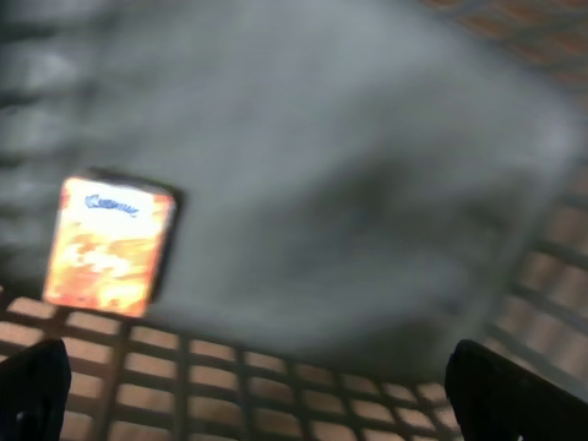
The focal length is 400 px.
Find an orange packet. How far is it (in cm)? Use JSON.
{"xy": [118, 210], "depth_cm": 20.8}
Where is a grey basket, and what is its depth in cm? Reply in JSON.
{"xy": [177, 384], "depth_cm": 21.0}
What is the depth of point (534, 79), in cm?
24.8
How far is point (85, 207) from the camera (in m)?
0.204
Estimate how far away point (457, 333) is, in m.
0.299
